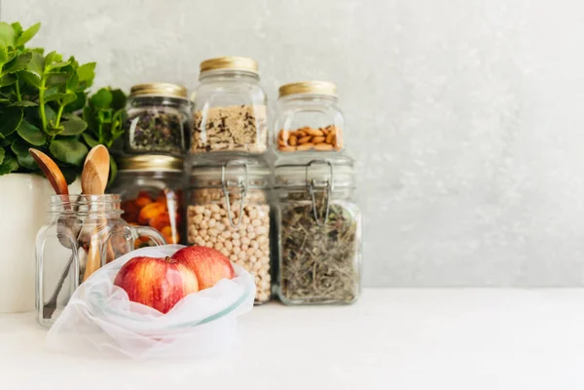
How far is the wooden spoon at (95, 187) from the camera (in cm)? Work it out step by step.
Opposite edges: (98, 145), (85, 279)
True size across the view ~ 21.8 cm
Size in pixels = sqrt((98 - 85)**2 + (279 - 145)**2) = 135 px
Focal length ~ 530 px
Depth = focal length * true size / size in pixels = 530 * 21.8 / 135 = 85.6 cm
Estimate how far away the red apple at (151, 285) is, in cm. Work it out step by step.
Opposite edges: (114, 284), (198, 285)
True size across the view ~ 11.3 cm
Size in pixels = sqrt((198 - 114)**2 + (285 - 284)**2) = 84 px
Depth = focal length * true size / size in pixels = 530 * 11.3 / 84 = 71.3 cm
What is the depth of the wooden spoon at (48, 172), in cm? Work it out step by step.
Opposite edges: (36, 149), (66, 195)
True size across the view ~ 8.8 cm
Size in pixels = sqrt((66 - 36)**2 + (195 - 149)**2) = 55 px
Depth = focal length * true size / size in pixels = 530 * 8.8 / 55 = 84.8 cm
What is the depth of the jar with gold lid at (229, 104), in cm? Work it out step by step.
Opposite edges: (229, 56), (229, 151)
True size across the view ~ 17.3 cm
Size in pixels = 151 - 56 = 95 px
Depth = focal length * true size / size in pixels = 530 * 17.3 / 95 = 96.5 cm
